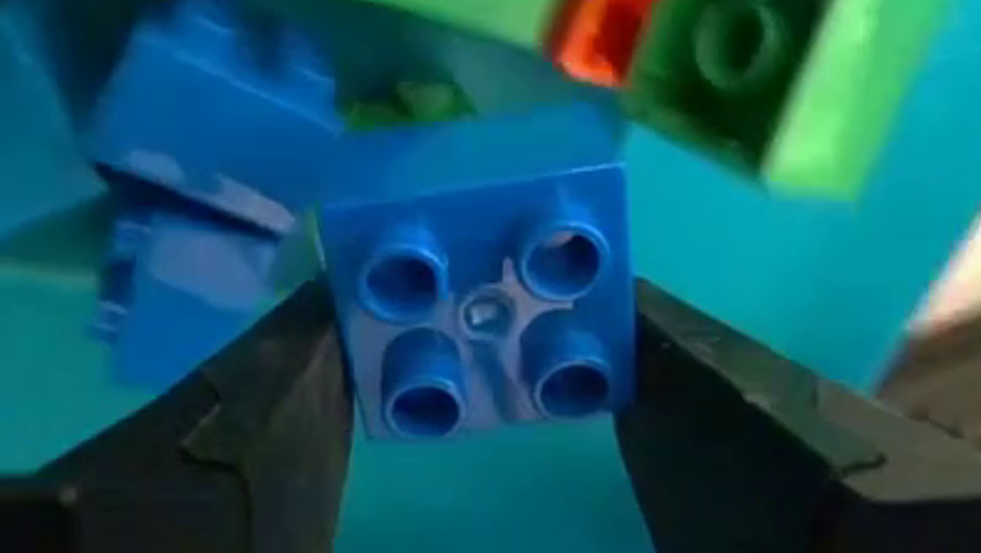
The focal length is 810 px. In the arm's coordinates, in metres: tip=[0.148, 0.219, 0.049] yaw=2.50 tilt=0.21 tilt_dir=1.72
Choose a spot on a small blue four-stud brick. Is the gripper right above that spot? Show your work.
Small blue four-stud brick: at (474, 308)
Spot straight below the gripper: (495, 312)
Gap right in the picture: about -0.007 m
Gap up in the picture: about 0.015 m
Picture right, in the arm's axes = (cos(yaw), sin(yaw)) = (cos(2.50), sin(2.50)) = (-0.801, 0.598)
Picture up, in the arm's axes = (-sin(yaw), cos(yaw)) = (-0.598, -0.801)
Move = gap right * picture right + gap up * picture up = -0.007 * (-0.801, 0.598) + 0.015 * (-0.598, -0.801) = (-0.003, -0.016) m
Goal = tip + move = (0.148, 0.219) + (-0.003, -0.016) = (0.145, 0.203) m
Distance to move = sqrt((-0.003)^2 + (-0.016)^2) = 0.016 m
Lined up (within 0.02 m)? 0.016 < 0.02, so yes
